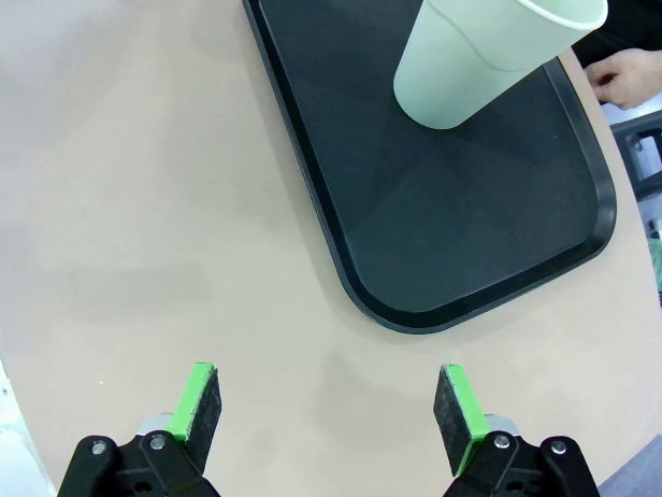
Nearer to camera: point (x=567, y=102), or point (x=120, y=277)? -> Point (x=120, y=277)
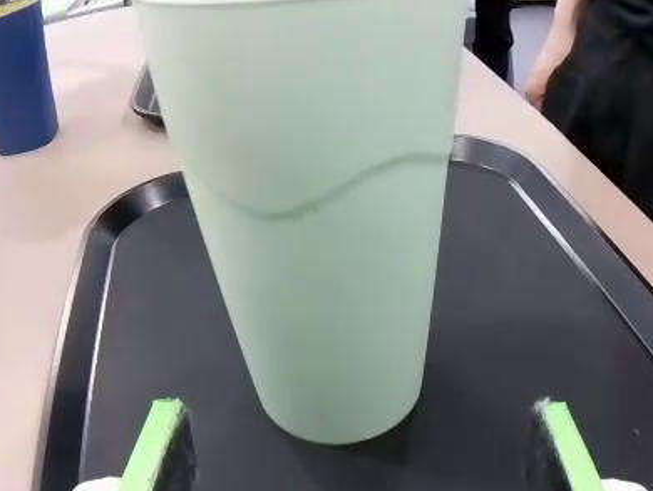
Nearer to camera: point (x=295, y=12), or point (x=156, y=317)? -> Point (x=295, y=12)
